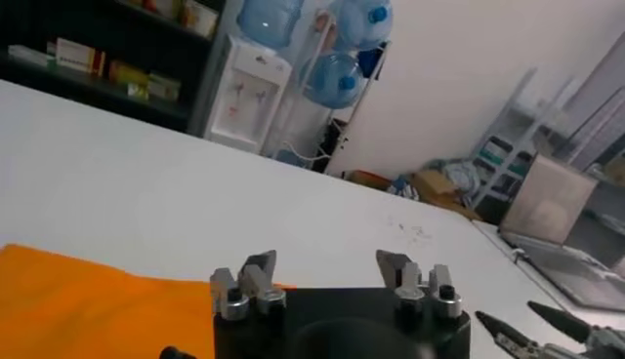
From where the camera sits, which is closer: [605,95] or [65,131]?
[65,131]

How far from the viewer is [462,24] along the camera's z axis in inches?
80.67

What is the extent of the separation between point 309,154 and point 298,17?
93.1 cm

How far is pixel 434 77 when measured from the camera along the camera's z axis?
7.199ft

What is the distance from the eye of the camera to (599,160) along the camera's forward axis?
100.05 inches

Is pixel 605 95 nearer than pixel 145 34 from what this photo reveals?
No

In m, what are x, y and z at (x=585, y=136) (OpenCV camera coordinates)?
(2.209, -0.378, 2.595)

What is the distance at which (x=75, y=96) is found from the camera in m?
1.59

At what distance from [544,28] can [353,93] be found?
1.69 metres

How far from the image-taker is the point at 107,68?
5.150 feet

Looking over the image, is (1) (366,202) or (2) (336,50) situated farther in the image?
(2) (336,50)

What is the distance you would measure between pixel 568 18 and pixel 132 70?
2.84 m

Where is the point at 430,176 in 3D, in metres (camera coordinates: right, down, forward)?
(0.886, -0.049, 2.476)

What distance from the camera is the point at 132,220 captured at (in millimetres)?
366

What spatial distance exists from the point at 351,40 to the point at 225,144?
806 millimetres

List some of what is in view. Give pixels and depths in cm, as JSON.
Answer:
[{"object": "shirt", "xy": [89, 306], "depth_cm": 26.3}]

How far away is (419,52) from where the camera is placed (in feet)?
6.78

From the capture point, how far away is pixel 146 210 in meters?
0.39
